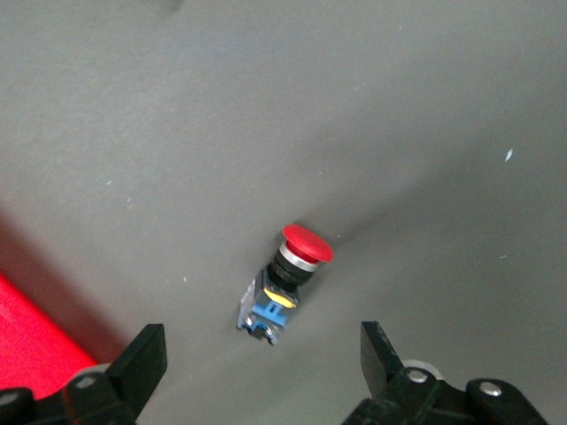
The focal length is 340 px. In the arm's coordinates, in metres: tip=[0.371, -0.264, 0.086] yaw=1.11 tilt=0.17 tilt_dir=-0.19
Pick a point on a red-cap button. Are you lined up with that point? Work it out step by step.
Red-cap button: pixel (283, 288)
Where the gripper would land: (266, 281)
Gap right in the picture ≈ 0.012 m
Gap up in the picture ≈ -0.005 m
Picture right, in the arm's axes = (cos(yaw), sin(yaw)) = (cos(1.11), sin(1.11)) = (0.445, 0.896)
Picture up, in the arm's axes = (-sin(yaw), cos(yaw)) = (-0.896, 0.445)
Move = gap right × picture right + gap up × picture up = 0.012 × (0.445, 0.896) + (-0.005) × (-0.896, 0.445) = (0.010, 0.009) m
Goal = tip + move = (0.371, -0.264) + (0.010, 0.009) = (0.381, -0.255) m
Length of the move = √(0.010² + 0.009²) = 0.013 m
Lined up (within 0.02 m)? 0.013 < 0.02, so yes
